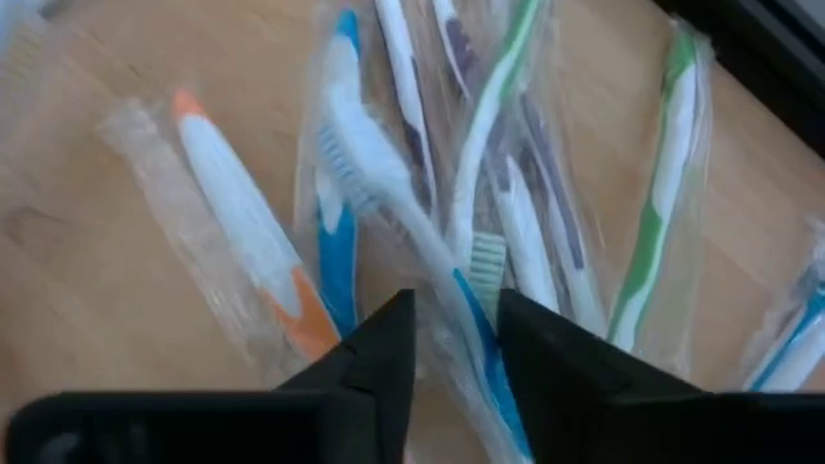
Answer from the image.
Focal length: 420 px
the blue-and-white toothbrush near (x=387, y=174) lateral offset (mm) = left: 18
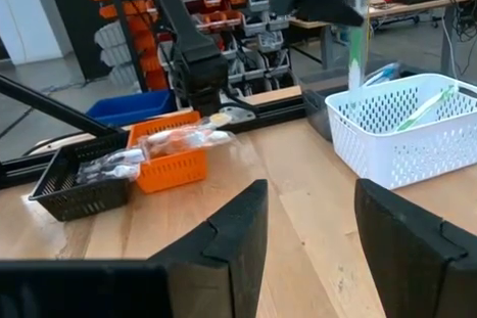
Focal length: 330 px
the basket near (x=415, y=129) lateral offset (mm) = right: 139
